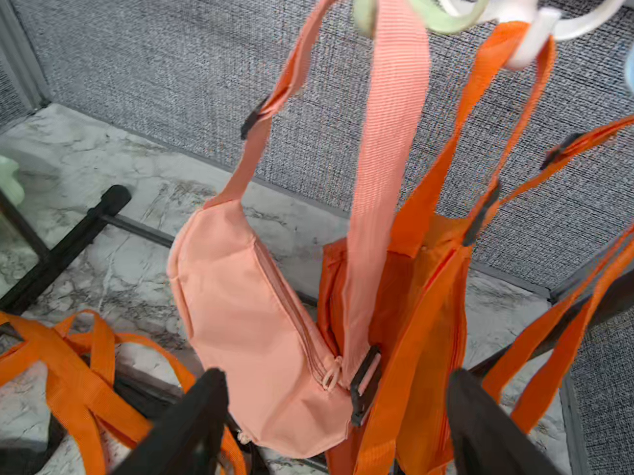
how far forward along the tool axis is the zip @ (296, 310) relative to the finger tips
About 0.177 metres.
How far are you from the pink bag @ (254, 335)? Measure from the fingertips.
About 0.244 metres.
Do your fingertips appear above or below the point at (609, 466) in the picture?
Above.
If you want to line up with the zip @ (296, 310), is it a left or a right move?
Left.
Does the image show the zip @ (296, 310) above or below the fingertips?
Above.
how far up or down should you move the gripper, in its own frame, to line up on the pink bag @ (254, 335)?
Down by 0.158 metres.
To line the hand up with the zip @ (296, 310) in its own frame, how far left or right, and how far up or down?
Left by 0.042 metres, down by 0.139 metres.
